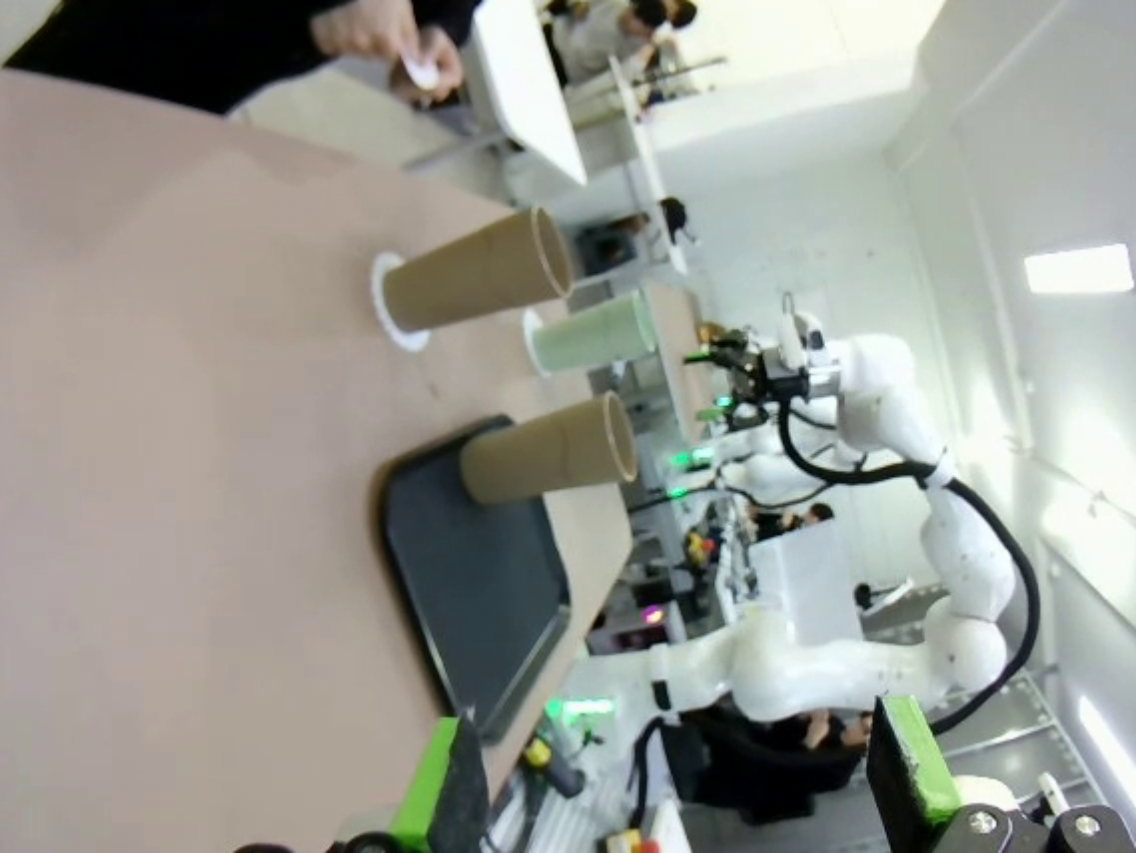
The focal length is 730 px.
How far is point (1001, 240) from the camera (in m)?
3.366
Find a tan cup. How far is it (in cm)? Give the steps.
Location: (571, 446)
Edges: (464, 475), (631, 434)
Size in the image = sqrt((631 - 464)**2 + (475 - 434)**2) = 172 px
True size ~ 17.0 cm
Distance = focal length * true size / size in the image = 730 * 17.0 / 172 = 72.2 cm
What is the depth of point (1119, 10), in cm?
165.0
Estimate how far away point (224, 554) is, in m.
0.381
